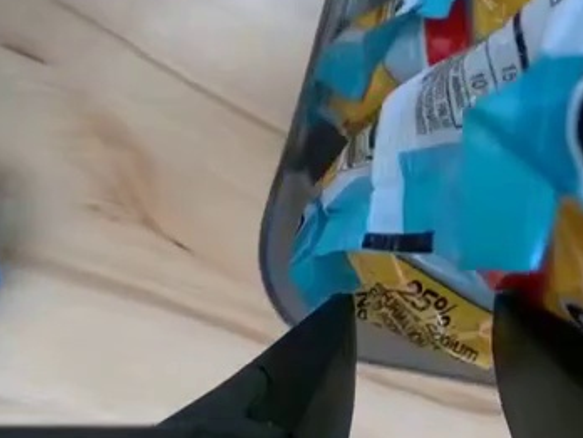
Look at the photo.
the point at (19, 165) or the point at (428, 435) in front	the point at (19, 165)
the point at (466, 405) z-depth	210 mm
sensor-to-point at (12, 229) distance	186 mm
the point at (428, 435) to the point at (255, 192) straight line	122 mm
